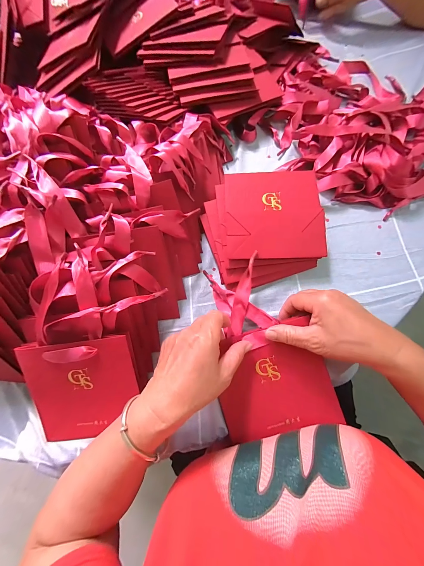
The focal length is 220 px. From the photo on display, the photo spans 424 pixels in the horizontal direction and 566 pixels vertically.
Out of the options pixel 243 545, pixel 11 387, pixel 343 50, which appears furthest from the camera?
pixel 343 50

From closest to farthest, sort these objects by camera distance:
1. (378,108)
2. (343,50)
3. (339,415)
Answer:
(339,415)
(378,108)
(343,50)

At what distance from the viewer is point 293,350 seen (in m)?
0.281

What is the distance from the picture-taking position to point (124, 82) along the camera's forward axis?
0.387 metres

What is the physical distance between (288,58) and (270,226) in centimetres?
42.0

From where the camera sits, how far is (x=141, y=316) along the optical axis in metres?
0.290

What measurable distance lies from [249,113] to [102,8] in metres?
0.301

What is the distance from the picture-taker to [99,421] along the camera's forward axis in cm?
29.5

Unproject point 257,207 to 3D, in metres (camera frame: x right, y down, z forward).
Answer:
(0.068, -0.111, 0.329)

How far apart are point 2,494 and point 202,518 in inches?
68.03

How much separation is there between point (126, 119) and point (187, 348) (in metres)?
0.395

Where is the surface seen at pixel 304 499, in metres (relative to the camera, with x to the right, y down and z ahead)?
(0.078, 0.182, 0.188)

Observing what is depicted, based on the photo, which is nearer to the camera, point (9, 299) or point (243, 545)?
point (243, 545)

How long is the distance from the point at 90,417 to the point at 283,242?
1.143 ft

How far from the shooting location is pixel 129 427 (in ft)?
0.706

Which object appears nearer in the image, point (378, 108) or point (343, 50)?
point (378, 108)

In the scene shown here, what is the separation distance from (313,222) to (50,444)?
1.533 ft

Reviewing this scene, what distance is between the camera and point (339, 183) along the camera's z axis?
36.4 centimetres

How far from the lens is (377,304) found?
320mm

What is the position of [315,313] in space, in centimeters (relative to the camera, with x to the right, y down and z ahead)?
(11.6, 3.4, 25.1)

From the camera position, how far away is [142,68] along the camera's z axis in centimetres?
39.7

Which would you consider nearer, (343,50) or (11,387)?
(11,387)

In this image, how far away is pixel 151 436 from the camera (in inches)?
8.04
